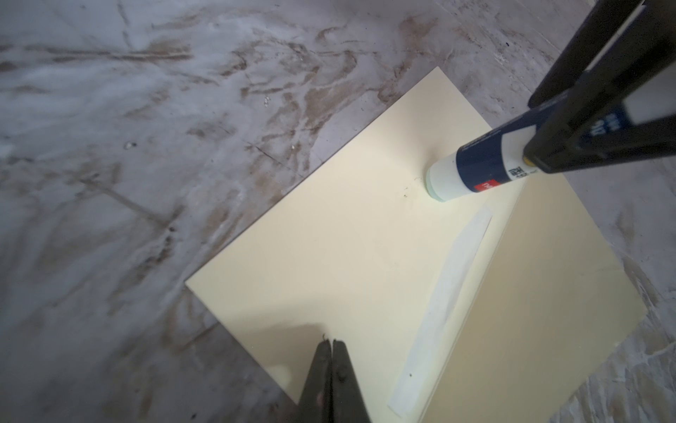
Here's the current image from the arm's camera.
distance camera the spot at x=229, y=282
0.10m, roughly.

distance camera the spot at x=66, y=35
0.10m, roughly.

distance camera the spot at x=497, y=222
0.16m, roughly.

distance camera the spot at x=396, y=345
0.11m, roughly.

distance camera the spot at x=100, y=308
0.08m, roughly.

distance camera the spot at x=528, y=227
0.17m, roughly.

